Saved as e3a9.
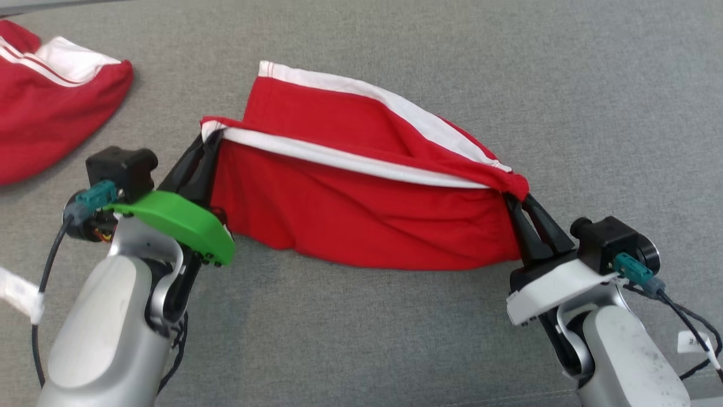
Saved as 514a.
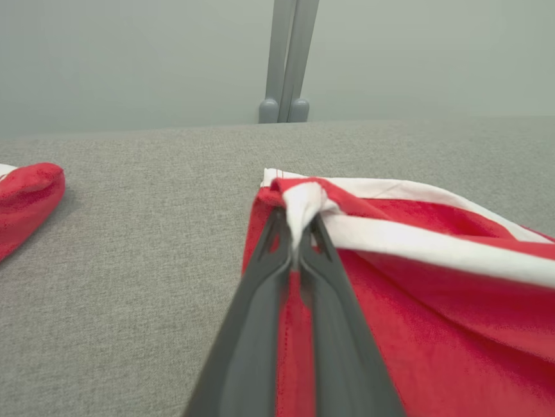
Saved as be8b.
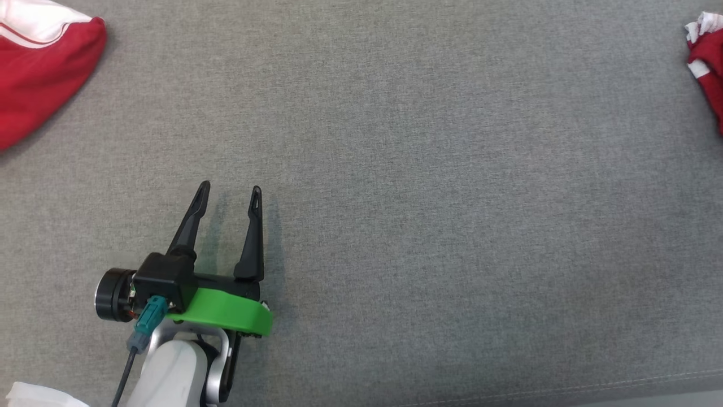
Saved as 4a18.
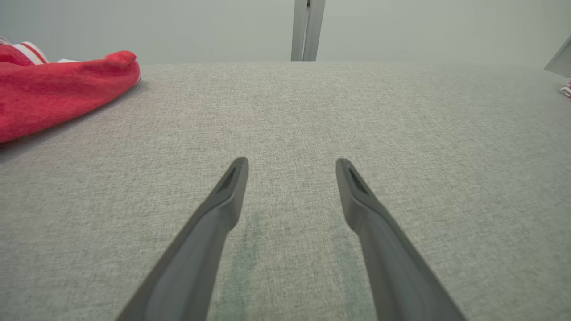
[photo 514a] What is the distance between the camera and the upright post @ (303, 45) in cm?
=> 56
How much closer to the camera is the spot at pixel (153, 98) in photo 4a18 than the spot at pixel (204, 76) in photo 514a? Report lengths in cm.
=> 35
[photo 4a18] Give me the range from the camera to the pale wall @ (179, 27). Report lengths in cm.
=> 51
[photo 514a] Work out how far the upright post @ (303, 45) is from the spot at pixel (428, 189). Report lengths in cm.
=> 43
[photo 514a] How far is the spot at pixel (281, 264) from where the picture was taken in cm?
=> 8
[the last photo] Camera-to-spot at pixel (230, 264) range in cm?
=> 11
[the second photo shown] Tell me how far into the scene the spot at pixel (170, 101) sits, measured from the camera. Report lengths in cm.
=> 58
